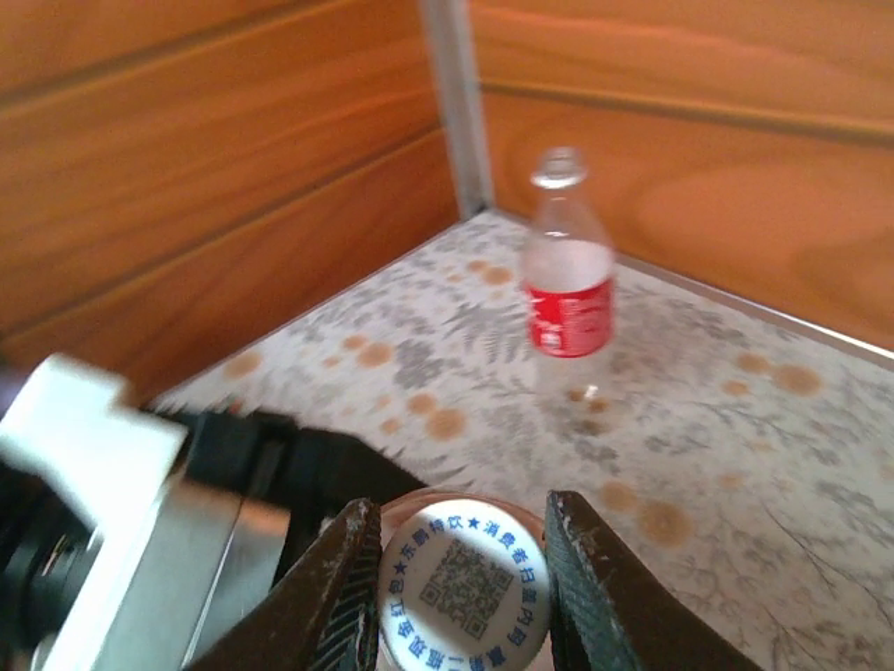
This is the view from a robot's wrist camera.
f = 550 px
Prompt: Turn the image a quarter turn anticlockwise: which of the cap seen at [464, 576] or the labelled bottle seen at [569, 252] is then nearer the right-hand edge?
Response: The cap.

Prompt: Towing the cap seen at [464, 576] and the labelled bottle seen at [569, 252] away from the lens together, is the labelled bottle seen at [569, 252] the trailing one?
Response: No.

Prompt: To make the cap seen at [464, 576] as far from the camera as the labelled bottle seen at [569, 252], which way would the cap seen at [464, 576] need to move, toward the camera or away from the camera?
Response: Away from the camera.

